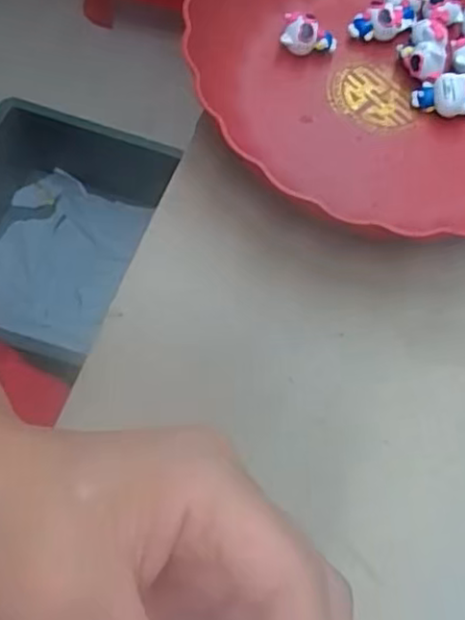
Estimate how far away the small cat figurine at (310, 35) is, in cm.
42.0
